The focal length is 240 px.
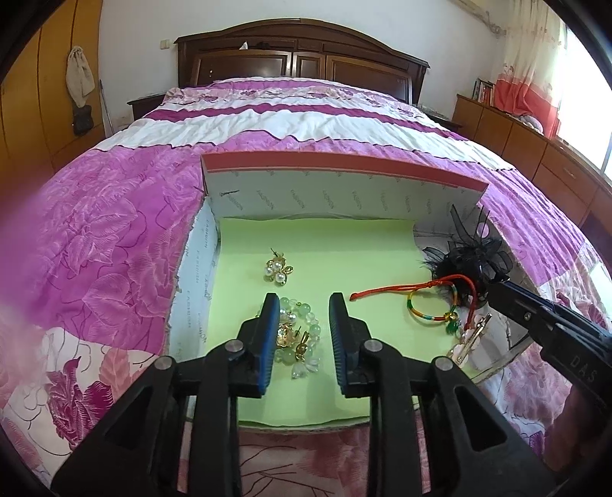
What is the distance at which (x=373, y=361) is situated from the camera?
7.1cm

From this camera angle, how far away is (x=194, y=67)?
1.24 meters

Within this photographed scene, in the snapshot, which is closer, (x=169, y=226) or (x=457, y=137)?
(x=169, y=226)

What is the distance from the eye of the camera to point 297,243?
8.10 inches

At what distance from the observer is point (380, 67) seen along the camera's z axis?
1.40 metres

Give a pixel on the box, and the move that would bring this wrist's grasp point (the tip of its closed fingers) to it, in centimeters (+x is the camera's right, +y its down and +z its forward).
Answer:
(344, 170), offset (3.3, -9.1, 4.3)

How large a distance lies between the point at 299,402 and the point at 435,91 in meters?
2.45

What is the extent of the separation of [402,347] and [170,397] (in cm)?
15.0

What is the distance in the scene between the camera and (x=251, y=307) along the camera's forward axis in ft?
0.53

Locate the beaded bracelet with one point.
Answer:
(302, 337)

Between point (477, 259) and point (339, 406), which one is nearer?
point (339, 406)

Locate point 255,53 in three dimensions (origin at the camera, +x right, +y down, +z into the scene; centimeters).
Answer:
(-33.8, -138.4, 126.5)

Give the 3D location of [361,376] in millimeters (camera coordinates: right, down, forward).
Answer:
(20, 44, 68)

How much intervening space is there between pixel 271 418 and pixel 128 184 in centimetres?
33.8

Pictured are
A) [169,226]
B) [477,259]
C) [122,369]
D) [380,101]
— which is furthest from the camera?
[380,101]

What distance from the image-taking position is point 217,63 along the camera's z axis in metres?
1.26

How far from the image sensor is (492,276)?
0.516 ft

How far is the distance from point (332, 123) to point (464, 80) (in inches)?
85.66

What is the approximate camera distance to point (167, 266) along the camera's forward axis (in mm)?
174
